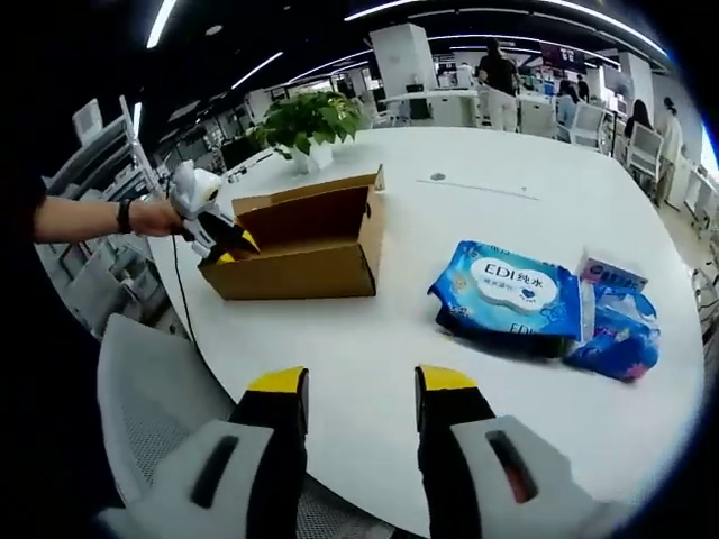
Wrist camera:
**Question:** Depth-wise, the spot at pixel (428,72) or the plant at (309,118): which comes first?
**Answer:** The plant at (309,118).

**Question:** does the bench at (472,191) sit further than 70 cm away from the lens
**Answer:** No.

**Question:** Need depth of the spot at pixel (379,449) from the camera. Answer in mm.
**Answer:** Around 173 mm.

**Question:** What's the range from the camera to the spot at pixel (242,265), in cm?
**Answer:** Around 30.7 cm.

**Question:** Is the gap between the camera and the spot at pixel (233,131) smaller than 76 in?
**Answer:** No.

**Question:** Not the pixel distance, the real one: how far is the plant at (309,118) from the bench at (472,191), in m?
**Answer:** Around 0.519 m.

